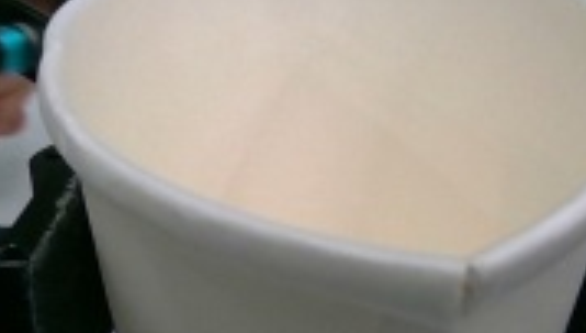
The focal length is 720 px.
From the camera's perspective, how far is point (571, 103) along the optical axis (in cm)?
8.3

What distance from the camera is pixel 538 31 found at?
8.6 cm

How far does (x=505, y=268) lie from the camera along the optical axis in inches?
2.16

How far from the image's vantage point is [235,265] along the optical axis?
55mm

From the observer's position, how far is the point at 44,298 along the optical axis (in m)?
0.073
